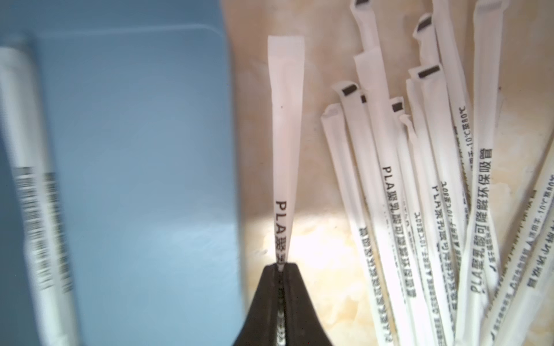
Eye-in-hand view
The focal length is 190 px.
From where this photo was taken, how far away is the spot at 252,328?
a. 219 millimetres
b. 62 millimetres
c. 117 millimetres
b. 62 millimetres
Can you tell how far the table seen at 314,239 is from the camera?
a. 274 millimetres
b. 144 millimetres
b. 144 millimetres
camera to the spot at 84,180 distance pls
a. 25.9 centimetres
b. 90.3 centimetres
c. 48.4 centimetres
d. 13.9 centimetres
d. 13.9 centimetres
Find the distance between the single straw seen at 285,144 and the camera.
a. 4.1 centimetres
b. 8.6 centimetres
b. 8.6 centimetres
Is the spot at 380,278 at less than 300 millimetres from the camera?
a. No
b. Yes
b. Yes
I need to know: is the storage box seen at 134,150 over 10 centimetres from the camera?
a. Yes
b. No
a. Yes
